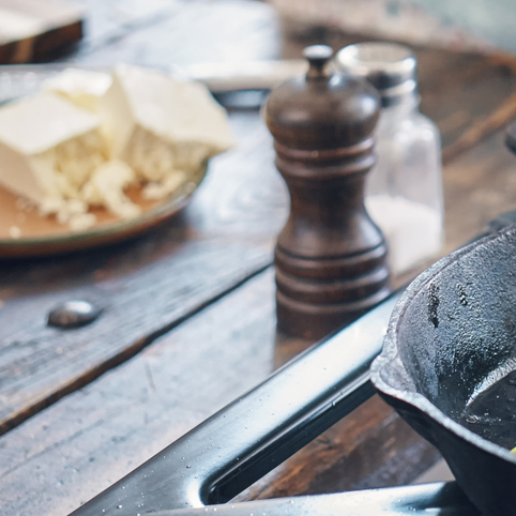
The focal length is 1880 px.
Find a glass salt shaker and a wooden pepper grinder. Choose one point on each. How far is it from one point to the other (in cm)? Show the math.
Glass salt shaker: at (399, 154), depth ≈ 86.1 cm
Wooden pepper grinder: at (324, 200), depth ≈ 78.6 cm
Offset across the image ≈ 3.5 cm
Depth offset = 86.1 − 78.6 = 7.5 cm
Total distance = √(offset across the image² + depth offset²) = √(3.5² + 7.5²) = 8.3 cm
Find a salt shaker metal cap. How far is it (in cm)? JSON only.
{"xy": [381, 67], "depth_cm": 84.3}
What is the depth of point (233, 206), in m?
0.906
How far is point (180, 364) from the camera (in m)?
0.779
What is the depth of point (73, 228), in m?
0.846
